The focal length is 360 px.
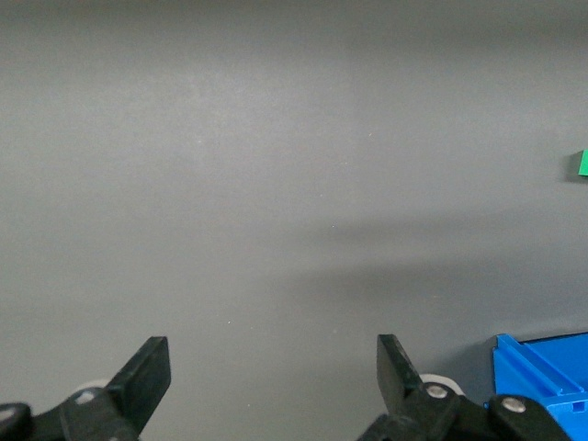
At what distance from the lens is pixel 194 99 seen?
0.477m

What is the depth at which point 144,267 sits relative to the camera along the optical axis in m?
0.519

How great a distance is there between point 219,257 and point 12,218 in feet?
0.986

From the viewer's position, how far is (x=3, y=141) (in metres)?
0.486

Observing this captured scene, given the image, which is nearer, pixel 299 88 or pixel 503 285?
pixel 299 88

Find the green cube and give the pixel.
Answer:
(583, 164)

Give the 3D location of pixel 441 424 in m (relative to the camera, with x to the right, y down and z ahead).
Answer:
(0.037, 0.052, 0.091)

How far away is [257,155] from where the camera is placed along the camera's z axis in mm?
491

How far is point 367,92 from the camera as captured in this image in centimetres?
47.6

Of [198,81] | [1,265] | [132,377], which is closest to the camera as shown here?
[132,377]

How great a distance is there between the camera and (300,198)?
502 mm

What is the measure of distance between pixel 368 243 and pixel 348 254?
3.3 centimetres

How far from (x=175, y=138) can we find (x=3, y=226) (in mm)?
283

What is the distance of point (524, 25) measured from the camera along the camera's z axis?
0.461 m

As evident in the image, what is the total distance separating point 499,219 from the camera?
0.507 metres

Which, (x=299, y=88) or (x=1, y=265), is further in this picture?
(x=1, y=265)

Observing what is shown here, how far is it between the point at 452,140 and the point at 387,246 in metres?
0.172

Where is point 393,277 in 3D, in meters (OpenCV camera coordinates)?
(0.142, 0.079, 0.523)
